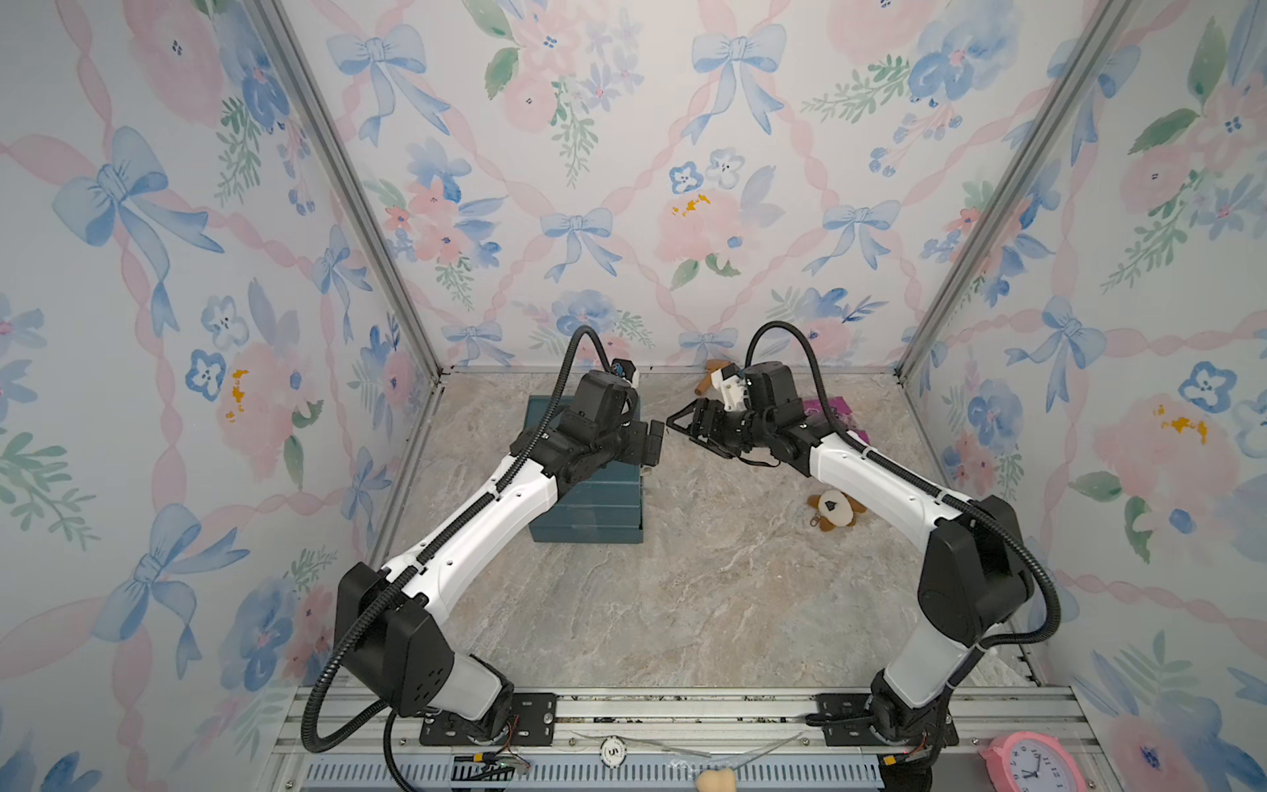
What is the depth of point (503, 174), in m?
0.912
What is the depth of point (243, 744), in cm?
67.8
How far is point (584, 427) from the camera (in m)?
0.594
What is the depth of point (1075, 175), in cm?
79.1
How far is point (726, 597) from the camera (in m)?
0.882
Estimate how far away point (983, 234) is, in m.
0.957
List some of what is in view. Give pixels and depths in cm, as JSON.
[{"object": "pink alarm clock", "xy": [1019, 761], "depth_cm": 70.6}]
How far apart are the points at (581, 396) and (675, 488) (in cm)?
48.1
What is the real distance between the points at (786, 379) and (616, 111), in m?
0.545
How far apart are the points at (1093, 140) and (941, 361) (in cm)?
48.6
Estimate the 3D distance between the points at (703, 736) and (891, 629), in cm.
36.9
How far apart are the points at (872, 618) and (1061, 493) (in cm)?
36.6
